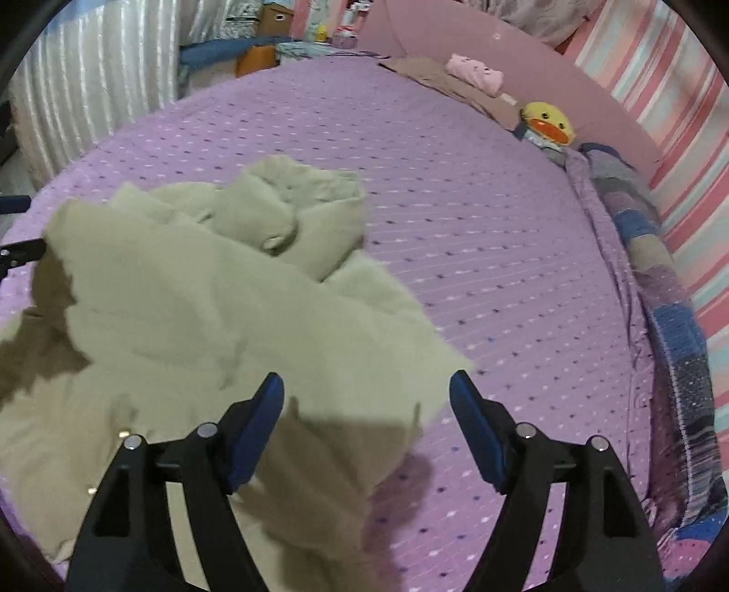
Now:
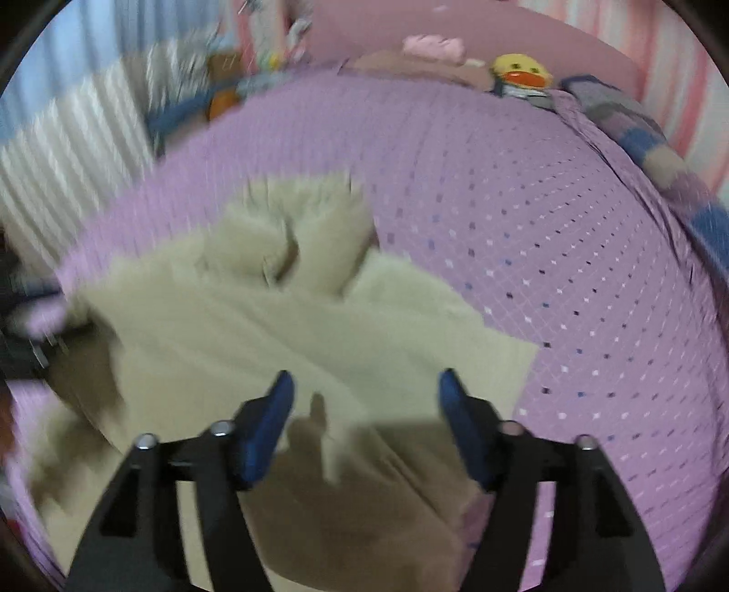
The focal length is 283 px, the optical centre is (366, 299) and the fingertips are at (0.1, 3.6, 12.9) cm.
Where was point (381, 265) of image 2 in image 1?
[362, 265]
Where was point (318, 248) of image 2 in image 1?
[314, 237]
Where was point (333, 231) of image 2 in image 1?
[331, 225]
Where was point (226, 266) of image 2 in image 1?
[232, 228]
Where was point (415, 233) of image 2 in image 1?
[398, 246]
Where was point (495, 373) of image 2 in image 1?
[429, 381]
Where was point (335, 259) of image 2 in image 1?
[325, 250]
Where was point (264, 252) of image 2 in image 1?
[269, 227]
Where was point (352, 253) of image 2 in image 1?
[341, 249]
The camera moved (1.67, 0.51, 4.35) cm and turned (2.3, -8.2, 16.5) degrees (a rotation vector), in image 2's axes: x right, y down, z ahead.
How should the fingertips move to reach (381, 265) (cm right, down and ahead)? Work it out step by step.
Match in image 1: (362, 265)
Lens distortion: small
Corrected for the turn = (362, 265) rotated by (-2.3, 8.2, -16.5) degrees = (394, 273)
Parallax in x = 394 − 381 = 13 px
Pixels from centre = 394 − 366 = 28 px
Depth = (focal length × move right − pixels from centre × move ahead) / parallax = (283 × 1.67 − 28 × 4.35) / 13 = (472.61 − 121.8) / 13 = 350.81 / 13 = 27.0 cm
Right of the camera = (x − centre x) × depth / focal length = (381 − 366) × 27.0 / 283 = 1.4 cm
Down from the camera = (y − centre y) × depth / focal length = (265 − 299) × 27.0 / 283 = -3.2 cm
Offset = (right, down, depth) − fingertips = (1.4, -3.2, 27.0) − (0.1, 3.6, 12.9) = (1.3, -6.8, 14.1) cm
Would closing now pinch that exact spot? no
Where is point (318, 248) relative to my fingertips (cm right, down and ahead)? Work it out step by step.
Match in image 1: (314, 237)
Lens distortion: small
Corrected for the turn = (314, 237) rotated by (-2.3, 8.2, -16.5) degrees = (341, 261)
Parallax in x = 341 − 318 = 23 px
Pixels from centre = 341 − 366 = -25 px
Depth = (focal length × move right − pixels from centre × move ahead) / parallax = (283 × 1.67 − (-25) × 4.35) / 23 = (472.61 − (-108.75)) / 23 = 581.36 / 23 = 25.3 cm
Right of the camera = (x − centre x) × depth / focal length = (318 − 366) × 25.3 / 283 = -4.3 cm
Down from the camera = (y − centre y) × depth / focal length = (248 − 299) × 25.3 / 283 = -4.6 cm
Offset = (right, down, depth) − fingertips = (-4.3, -4.6, 25.3) − (0.1, 3.6, 12.9) = (-4.4, -8.2, 12.4) cm
Would closing now pinch that exact spot? no
